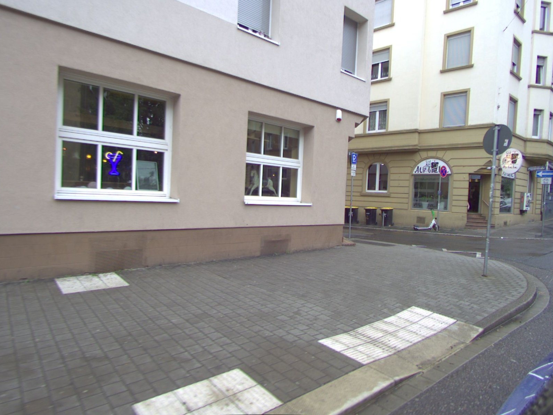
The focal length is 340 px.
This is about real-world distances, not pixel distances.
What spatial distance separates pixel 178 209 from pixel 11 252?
107 inches

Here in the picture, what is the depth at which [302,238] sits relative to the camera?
8975 millimetres

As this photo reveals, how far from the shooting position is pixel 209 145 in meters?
7.06

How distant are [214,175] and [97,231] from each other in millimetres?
2483

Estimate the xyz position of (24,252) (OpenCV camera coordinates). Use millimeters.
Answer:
(-3847, 656, 5111)

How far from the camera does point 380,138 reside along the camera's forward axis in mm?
21333

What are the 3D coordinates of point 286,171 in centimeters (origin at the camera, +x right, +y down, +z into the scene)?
(27, -99, 969)

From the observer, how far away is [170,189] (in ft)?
22.7

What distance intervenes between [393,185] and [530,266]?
12.7m

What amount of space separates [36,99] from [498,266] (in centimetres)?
957

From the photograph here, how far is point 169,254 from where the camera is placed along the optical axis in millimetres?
6643

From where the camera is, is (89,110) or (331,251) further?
(331,251)

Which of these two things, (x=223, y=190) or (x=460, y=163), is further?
(x=460, y=163)

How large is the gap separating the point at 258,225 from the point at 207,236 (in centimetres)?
135

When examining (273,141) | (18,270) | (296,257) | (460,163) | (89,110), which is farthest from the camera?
(460,163)

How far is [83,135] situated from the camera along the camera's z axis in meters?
5.85

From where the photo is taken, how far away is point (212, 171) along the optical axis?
7161 mm

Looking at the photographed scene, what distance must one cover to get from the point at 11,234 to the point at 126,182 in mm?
2137

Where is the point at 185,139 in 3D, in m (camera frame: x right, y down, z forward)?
(-1.80, -1.30, 6.72)

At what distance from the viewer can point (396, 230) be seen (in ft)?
60.8

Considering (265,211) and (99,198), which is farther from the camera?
(265,211)

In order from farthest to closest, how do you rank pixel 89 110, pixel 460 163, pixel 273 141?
pixel 460 163 → pixel 273 141 → pixel 89 110

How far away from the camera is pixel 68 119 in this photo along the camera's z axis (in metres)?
6.04
